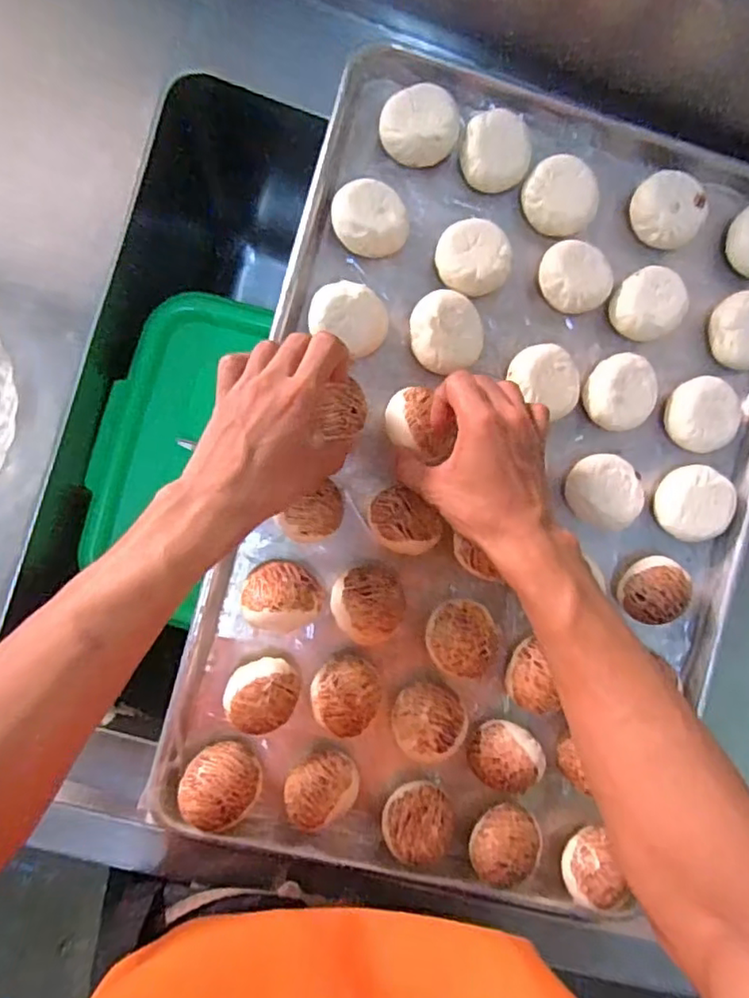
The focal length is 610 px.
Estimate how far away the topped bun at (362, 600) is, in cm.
45.1
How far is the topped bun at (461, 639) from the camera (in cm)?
46.0
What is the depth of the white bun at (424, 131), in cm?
44.6
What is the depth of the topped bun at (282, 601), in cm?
44.2
